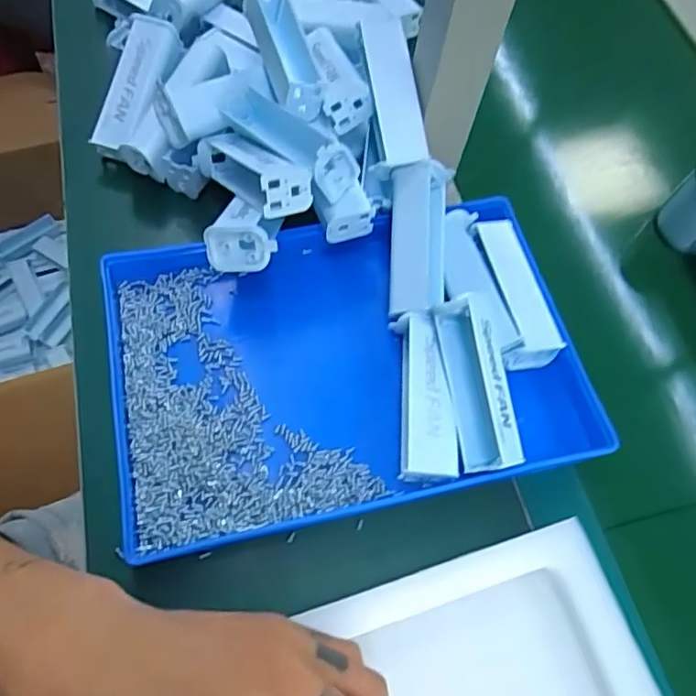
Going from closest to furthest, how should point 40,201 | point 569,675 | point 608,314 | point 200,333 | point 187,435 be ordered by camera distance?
point 569,675
point 187,435
point 200,333
point 608,314
point 40,201

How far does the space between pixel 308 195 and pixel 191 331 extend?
114 mm

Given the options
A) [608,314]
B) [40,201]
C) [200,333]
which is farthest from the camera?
[40,201]

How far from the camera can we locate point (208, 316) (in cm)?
38.9

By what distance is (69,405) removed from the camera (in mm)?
711

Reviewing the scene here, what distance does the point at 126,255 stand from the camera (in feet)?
1.25

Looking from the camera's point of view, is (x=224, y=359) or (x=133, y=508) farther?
(x=224, y=359)

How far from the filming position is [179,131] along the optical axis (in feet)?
1.31

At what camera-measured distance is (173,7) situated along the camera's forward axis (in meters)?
0.45

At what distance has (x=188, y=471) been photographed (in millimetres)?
339

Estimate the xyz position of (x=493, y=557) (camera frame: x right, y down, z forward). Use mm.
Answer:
(76, 109, 310)

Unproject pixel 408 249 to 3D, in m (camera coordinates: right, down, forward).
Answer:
(0.039, -0.064, 0.385)

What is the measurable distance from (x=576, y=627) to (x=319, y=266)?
26.7 centimetres

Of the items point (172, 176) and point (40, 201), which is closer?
point (172, 176)

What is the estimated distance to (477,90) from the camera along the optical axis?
37.9cm

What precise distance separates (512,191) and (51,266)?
0.74 meters

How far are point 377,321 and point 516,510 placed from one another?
14.7cm

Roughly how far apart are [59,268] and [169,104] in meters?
0.63

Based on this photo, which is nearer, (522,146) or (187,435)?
(187,435)

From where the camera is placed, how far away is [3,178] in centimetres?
85.2

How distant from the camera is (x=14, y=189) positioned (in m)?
0.87

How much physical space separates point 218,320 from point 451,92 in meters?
0.21

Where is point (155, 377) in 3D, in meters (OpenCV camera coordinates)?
(-0.118, 0.018, 0.364)
